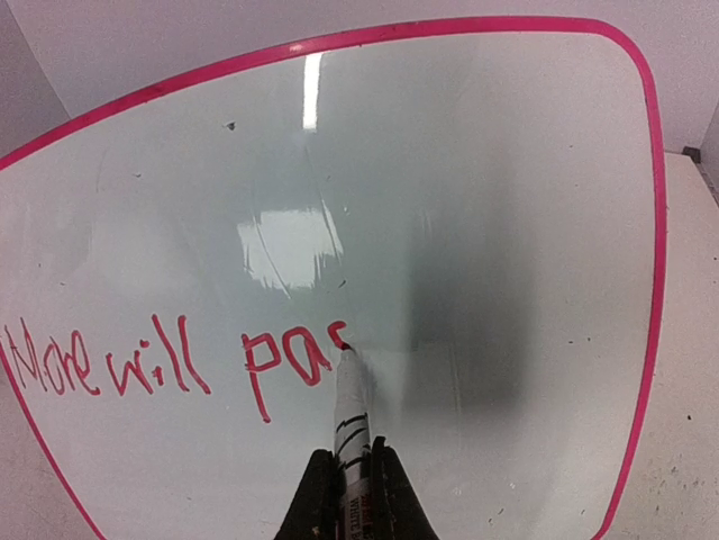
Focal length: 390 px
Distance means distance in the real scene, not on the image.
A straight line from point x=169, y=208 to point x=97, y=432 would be 5 in long.
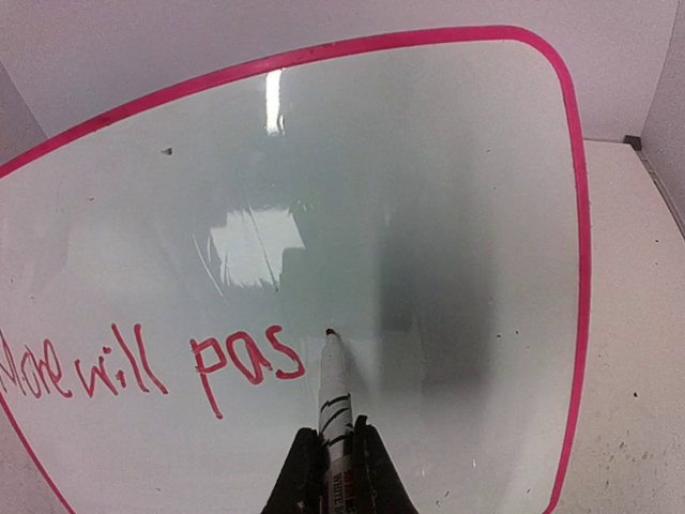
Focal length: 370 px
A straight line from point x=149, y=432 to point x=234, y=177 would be 5 in long.
